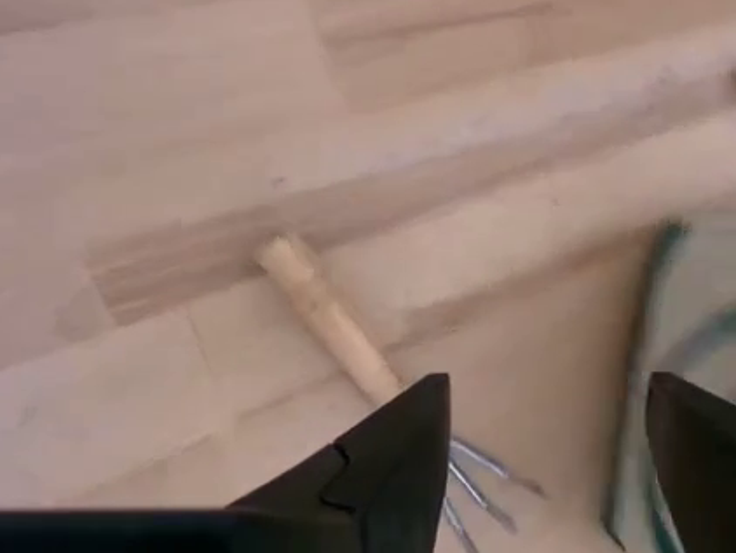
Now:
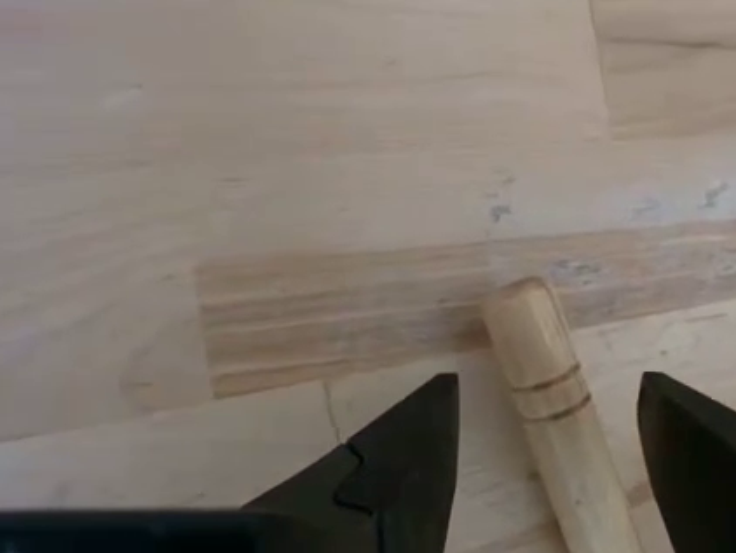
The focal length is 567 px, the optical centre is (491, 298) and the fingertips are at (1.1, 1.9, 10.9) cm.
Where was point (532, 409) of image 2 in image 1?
[301, 307]
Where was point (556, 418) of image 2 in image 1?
[313, 311]
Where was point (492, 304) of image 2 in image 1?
[257, 250]
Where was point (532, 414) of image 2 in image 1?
[302, 310]
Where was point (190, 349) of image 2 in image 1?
[93, 301]
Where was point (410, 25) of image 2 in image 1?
[184, 69]
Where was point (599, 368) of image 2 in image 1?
[365, 268]
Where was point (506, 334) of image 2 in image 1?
[269, 266]
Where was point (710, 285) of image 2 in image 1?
[444, 198]
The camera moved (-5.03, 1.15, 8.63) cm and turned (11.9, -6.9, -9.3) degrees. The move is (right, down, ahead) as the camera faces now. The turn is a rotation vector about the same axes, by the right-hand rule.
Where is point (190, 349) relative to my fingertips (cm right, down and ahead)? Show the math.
Same point in image 1: (93, 301)
Lens distortion: small, but there's too little parallax to triangulate reliably
Depth by eye ≈ 10.7 cm
Right of the camera = (x - centre x) × depth / focal length = (190 - 491) × 10.7 / 567 = -5.7 cm
Down from the camera = (y - centre y) × depth / focal length = (349 - 298) × 10.7 / 567 = 1.0 cm
From the fingertips = (right, down, depth) - fingertips = (-5.7, 1.0, 10.7) - (1.1, 1.9, 10.9) = (-6.8, -0.9, -0.2) cm
If I closed now, would that point be between the fingertips? no
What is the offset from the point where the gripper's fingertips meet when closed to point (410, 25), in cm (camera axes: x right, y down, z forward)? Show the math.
Same point in image 1: (184, 69)
Lens distortion: small
With the camera's turn undone = (184, 69) rotated by (-11.9, 6.9, 9.3) degrees = (310, 169)
Parallax in y = 169 - 25 = 144 px
Pixels from centre = 169 - 298 = -129 px
Depth = (focal length × move down - pixels from centre × move ahead) / parallax = (567 × 1.15 - (-129) × 8.63) / 144 = (652.05 - (-1113.27)) / 144 = 1765.32 / 144 = 12.3 cm
Right of the camera = (x - centre x) × depth / focal length = (410 - 491) × 12.3 / 567 = -1.8 cm
Down from the camera = (y - centre y) × depth / focal length = (25 - 298) × 12.3 / 567 = -5.9 cm
From the fingertips = (right, down, depth) - fingertips = (-1.8, -5.9, 12.3) - (1.1, 1.9, 10.9) = (-2.9, -7.8, 1.4) cm
If I closed now, would that point be between the fingertips? no
